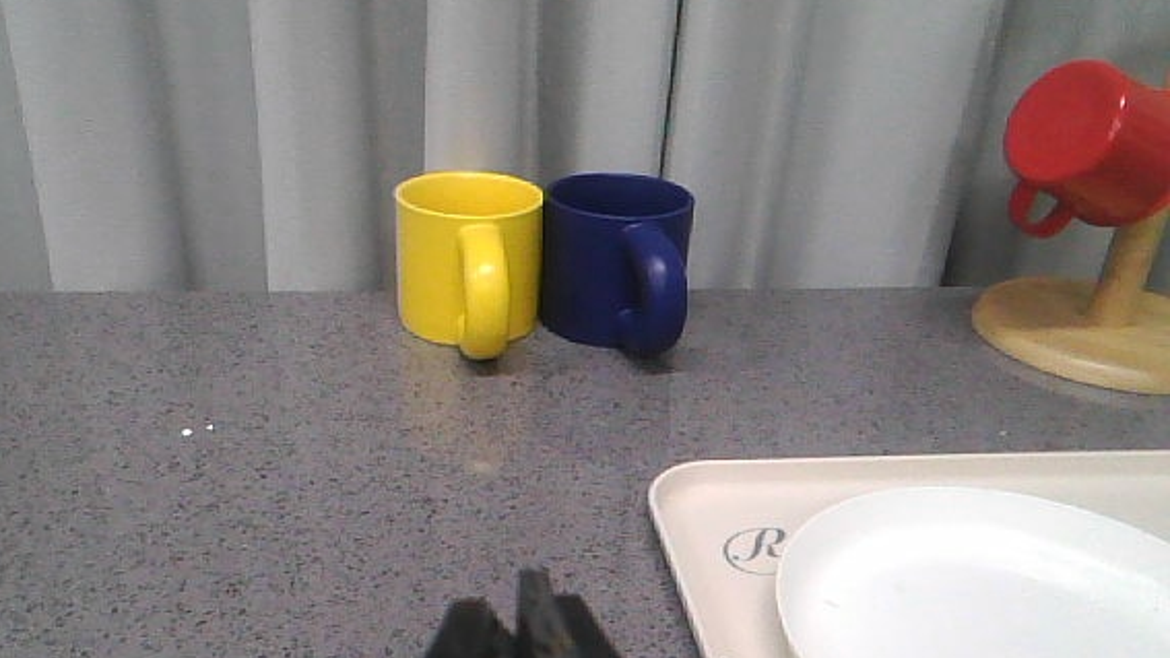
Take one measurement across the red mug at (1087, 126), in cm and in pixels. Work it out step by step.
True size ≈ 8.3 cm
Edge pixels: (1087, 60), (1087, 221)
Size in the image = 221 − 60 = 161 px
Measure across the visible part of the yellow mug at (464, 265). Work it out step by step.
True size ≈ 8.4 cm
Edge pixels: (397, 265), (539, 265)
Size in the image = 539 − 397 = 142 px
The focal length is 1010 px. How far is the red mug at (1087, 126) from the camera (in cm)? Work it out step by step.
Depth = focal length × true size / size in the image = 1010 × 8.3 / 161 = 52.1 cm
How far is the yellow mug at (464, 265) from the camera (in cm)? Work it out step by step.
Depth = focal length × true size / size in the image = 1010 × 8.4 / 142 = 59.7 cm
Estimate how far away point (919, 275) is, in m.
0.696
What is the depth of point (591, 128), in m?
0.633
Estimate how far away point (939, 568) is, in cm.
42.2
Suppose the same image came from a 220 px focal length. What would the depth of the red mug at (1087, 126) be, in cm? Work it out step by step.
Depth = focal length × true size / size in the image = 220 × 8.3 / 161 = 11.3 cm
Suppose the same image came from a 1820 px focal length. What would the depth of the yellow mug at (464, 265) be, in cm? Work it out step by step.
Depth = focal length × true size / size in the image = 1820 × 8.4 / 142 = 107.7 cm
